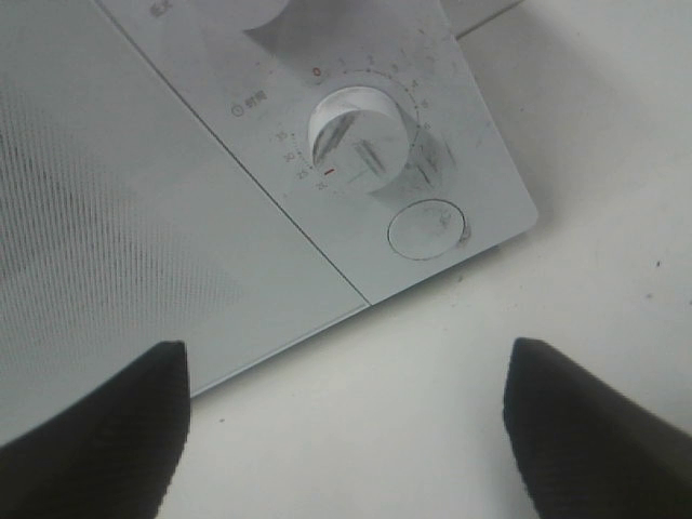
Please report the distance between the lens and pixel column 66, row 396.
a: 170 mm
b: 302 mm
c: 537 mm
b
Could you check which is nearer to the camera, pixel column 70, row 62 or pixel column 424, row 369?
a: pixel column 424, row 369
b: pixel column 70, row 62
b
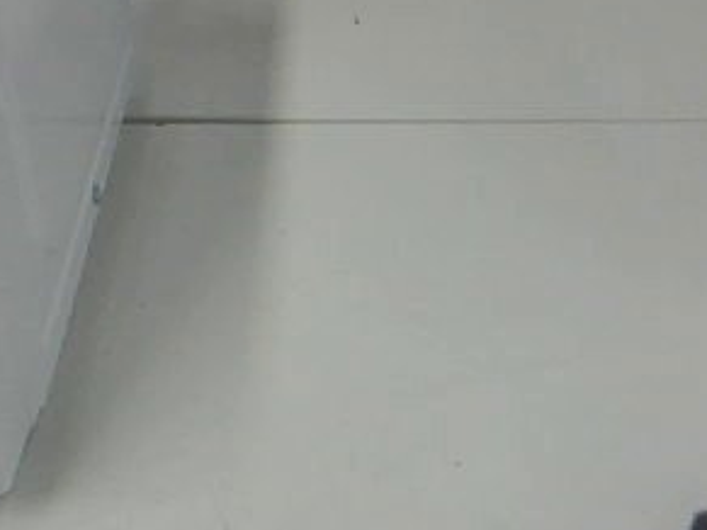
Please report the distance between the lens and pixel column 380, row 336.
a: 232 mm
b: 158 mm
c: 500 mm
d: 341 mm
c
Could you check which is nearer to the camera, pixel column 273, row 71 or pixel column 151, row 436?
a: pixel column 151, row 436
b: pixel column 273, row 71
a
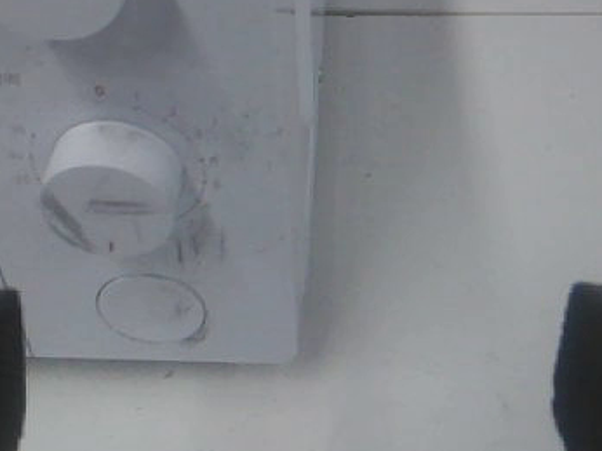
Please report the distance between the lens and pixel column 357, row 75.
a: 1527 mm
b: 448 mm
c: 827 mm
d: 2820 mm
b
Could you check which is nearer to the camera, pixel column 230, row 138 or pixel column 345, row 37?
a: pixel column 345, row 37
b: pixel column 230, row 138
b
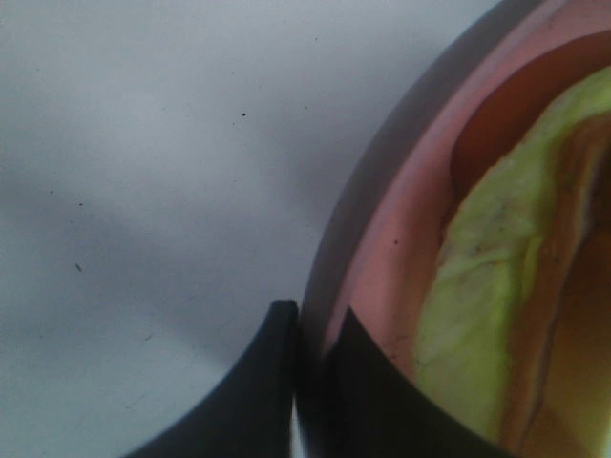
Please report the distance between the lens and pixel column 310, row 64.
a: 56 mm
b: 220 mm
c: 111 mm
b
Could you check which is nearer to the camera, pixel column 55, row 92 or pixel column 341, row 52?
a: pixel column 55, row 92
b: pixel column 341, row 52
a
